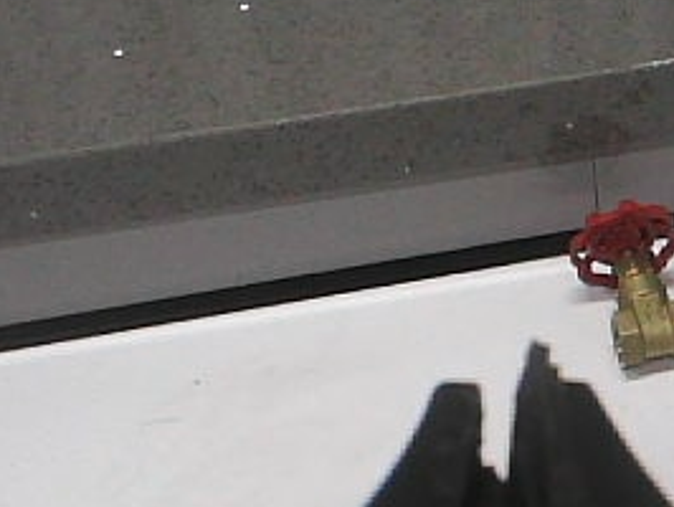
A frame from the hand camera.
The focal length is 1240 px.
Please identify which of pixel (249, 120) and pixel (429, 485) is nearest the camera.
pixel (429, 485)
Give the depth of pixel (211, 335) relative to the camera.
around 604 mm
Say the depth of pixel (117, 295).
around 619 mm
